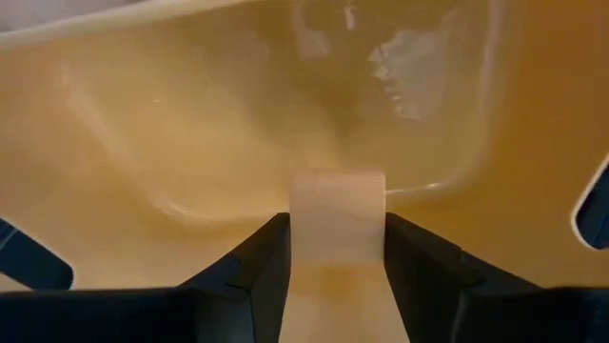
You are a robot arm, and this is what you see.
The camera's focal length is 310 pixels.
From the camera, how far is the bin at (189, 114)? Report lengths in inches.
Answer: 5.7 inches
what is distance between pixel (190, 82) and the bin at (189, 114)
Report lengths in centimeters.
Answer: 1.7 centimeters
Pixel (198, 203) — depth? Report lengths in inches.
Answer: 7.2 inches
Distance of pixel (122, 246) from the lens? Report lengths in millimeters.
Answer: 155 millimeters
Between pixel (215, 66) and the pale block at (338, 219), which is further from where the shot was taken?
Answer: pixel (215, 66)
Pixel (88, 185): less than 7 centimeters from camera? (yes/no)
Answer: no
